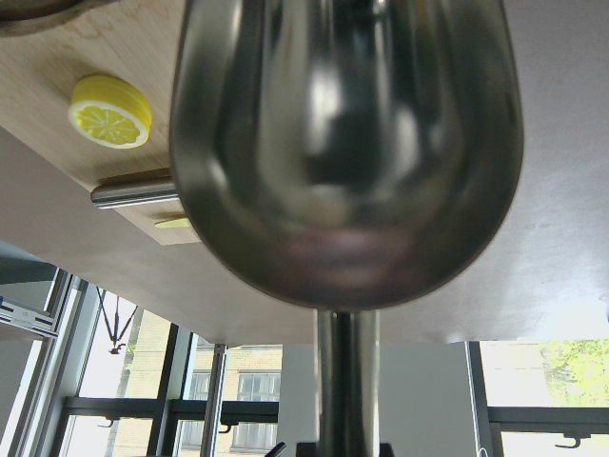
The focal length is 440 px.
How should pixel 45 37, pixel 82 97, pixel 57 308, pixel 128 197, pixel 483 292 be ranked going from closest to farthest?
1. pixel 45 37
2. pixel 82 97
3. pixel 128 197
4. pixel 483 292
5. pixel 57 308

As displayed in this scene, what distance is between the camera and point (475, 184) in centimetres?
10.3

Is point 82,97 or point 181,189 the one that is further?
point 82,97

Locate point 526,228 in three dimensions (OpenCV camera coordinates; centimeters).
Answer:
(27.0, 0.1, 53.8)

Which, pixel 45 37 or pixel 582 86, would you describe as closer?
pixel 45 37

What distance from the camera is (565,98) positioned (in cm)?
34.6

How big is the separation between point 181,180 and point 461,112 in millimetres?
68

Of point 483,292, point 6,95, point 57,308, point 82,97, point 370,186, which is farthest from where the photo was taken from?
point 57,308

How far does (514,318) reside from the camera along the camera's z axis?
2.874ft

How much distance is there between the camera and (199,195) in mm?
106

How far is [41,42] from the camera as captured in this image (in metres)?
0.298

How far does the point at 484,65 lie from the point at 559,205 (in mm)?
453

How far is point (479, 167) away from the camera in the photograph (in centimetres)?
10.2

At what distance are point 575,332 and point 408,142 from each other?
1.052 meters

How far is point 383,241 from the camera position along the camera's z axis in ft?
0.308

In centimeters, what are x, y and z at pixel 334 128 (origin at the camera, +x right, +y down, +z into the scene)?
(0.6, -1.9, 8.6)

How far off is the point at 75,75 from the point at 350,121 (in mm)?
312

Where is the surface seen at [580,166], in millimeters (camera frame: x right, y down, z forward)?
(266, -59, 424)

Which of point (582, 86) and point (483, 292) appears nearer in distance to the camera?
point (582, 86)

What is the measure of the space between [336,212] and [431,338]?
1.036 meters

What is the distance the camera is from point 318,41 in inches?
3.31

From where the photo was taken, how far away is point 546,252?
1.966ft
